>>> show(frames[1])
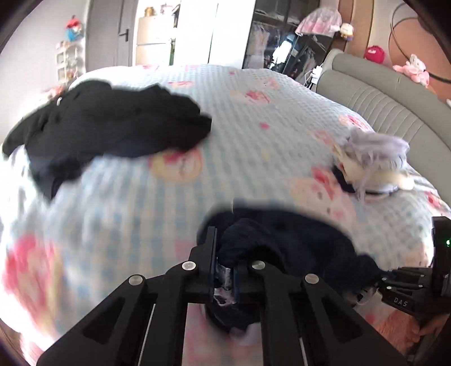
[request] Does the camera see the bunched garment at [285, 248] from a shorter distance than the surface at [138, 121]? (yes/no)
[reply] yes
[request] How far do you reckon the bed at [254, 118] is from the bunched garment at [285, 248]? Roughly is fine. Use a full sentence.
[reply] The bed at [254, 118] and the bunched garment at [285, 248] sit about 0.45 m from each other.
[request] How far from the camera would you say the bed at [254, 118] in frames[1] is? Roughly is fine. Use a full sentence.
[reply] From the lens, the bed at [254, 118] in frames[1] is about 0.53 m away.
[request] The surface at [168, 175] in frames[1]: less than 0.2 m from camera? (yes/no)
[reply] no
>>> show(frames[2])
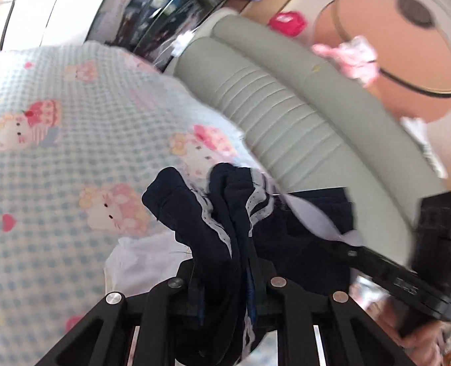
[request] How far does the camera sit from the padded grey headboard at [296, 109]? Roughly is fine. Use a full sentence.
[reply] The padded grey headboard at [296, 109] is at a depth of 0.66 m.
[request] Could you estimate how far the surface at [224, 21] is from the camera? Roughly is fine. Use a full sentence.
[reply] The camera is separated from the surface at [224, 21] by 0.84 m.
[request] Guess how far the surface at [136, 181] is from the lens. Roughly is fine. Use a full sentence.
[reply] By my estimate, the surface at [136, 181] is 0.39 m from the camera.
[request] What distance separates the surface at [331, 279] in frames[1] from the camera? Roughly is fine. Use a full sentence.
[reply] The surface at [331, 279] in frames[1] is at a depth of 0.17 m.
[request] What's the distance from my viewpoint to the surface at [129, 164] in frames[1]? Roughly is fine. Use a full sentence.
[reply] The camera sees the surface at [129, 164] in frames[1] at a depth of 0.30 m.
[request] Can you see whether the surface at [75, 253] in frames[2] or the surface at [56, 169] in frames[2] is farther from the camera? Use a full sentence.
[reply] Comparing how far the surface at [75, 253] in frames[2] and the surface at [56, 169] in frames[2] are from the camera, the farther is the surface at [56, 169] in frames[2].
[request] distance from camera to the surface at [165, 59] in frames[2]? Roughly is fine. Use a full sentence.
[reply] In camera coordinates, the surface at [165, 59] in frames[2] has a depth of 1.04 m.
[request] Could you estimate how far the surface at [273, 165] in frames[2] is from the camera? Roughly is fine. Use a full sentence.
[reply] The estimated depth of the surface at [273, 165] in frames[2] from the camera is 0.70 m.
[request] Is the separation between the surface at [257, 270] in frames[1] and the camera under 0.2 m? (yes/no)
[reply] yes
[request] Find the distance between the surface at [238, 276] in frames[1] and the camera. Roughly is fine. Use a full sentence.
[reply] The camera is separated from the surface at [238, 276] in frames[1] by 0.08 m.
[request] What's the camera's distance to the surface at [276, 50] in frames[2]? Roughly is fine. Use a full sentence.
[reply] Seen from the camera, the surface at [276, 50] in frames[2] lies at a depth of 0.70 m.
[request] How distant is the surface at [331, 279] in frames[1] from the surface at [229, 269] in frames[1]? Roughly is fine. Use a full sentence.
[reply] The segment joining the surface at [229, 269] in frames[1] and the surface at [331, 279] in frames[1] has a length of 0.18 m.
